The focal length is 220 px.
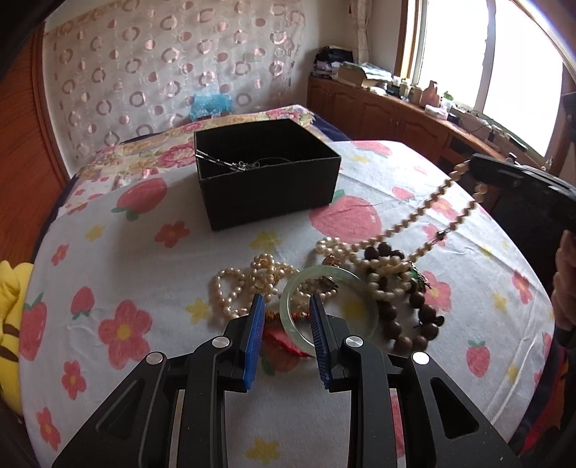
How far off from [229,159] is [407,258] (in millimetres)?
233

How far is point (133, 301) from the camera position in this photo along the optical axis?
0.143 meters

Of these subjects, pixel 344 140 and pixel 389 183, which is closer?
pixel 389 183

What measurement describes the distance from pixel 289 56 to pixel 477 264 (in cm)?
219.6

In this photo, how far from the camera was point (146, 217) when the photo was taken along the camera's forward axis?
206mm

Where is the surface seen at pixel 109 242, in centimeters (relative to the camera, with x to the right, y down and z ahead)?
(-19.0, -0.3, 18.1)

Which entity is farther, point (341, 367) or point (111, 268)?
point (111, 268)

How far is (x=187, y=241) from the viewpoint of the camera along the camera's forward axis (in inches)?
7.40

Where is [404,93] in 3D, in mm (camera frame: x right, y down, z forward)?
(919, -1200, 1265)

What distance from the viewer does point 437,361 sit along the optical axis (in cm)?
12.1

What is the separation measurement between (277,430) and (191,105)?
2133mm

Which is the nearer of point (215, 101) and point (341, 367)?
point (341, 367)

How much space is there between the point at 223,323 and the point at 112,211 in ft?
0.700

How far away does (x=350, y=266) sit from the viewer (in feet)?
0.562

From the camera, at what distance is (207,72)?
1.375 meters

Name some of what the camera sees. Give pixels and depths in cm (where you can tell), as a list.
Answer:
- jade bangle (369,302)
- black box (270,194): 18.9 cm
- wooden beads (392,328): 13.2 cm
- pearl necklace (414,216)
- bed (144,252): 17.6 cm

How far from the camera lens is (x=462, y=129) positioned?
3.006 ft

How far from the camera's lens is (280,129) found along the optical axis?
261 millimetres
